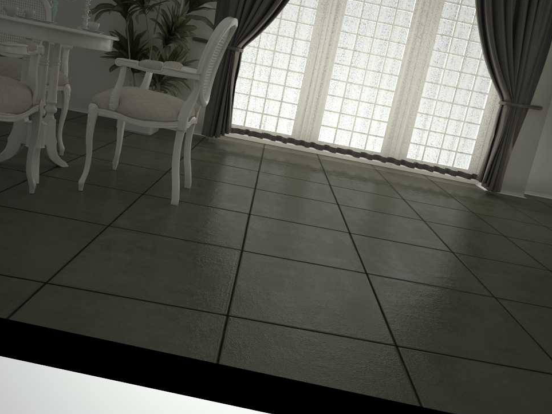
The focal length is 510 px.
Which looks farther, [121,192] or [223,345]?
[121,192]

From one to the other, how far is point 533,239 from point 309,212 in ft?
5.64

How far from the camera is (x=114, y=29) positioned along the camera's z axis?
16.3 ft

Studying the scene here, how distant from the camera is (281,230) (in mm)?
2735

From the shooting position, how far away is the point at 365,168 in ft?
17.1

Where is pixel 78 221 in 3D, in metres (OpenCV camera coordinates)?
(-0.88, 0.06, 2.30)

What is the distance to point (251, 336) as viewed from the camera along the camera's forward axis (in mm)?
1654

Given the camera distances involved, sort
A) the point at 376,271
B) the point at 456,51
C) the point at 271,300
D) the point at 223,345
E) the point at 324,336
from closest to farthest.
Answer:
the point at 223,345, the point at 324,336, the point at 271,300, the point at 376,271, the point at 456,51

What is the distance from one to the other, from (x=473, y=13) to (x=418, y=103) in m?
1.02

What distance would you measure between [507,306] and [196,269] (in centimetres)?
141

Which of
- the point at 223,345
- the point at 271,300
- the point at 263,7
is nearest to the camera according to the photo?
the point at 223,345

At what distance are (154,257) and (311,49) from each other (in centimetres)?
350

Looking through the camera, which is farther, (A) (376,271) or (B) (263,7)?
(B) (263,7)

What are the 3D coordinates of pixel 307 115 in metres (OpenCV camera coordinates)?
(0.32, -0.94, 5.14)

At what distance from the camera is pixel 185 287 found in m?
1.89

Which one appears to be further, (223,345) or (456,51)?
(456,51)

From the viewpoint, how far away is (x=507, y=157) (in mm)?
5087

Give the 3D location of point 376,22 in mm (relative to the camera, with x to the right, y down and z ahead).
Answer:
(994, -1824, 4843)

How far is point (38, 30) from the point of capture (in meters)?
2.38

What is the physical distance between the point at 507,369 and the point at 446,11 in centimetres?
401

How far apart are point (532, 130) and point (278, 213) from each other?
353 centimetres

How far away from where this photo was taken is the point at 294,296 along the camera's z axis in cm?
199

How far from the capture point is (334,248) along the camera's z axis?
262 cm
